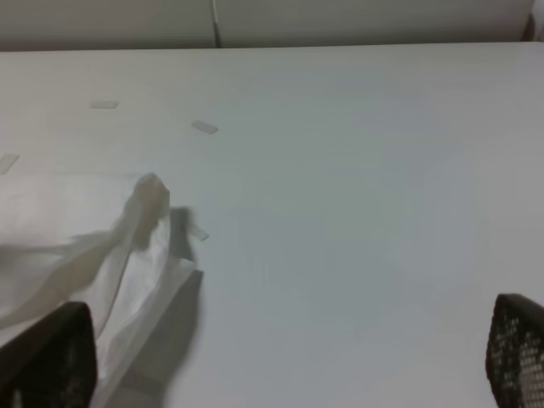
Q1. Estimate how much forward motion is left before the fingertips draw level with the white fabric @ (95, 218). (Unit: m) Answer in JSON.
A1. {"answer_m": 0.268}

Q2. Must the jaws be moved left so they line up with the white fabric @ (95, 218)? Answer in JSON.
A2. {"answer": true}

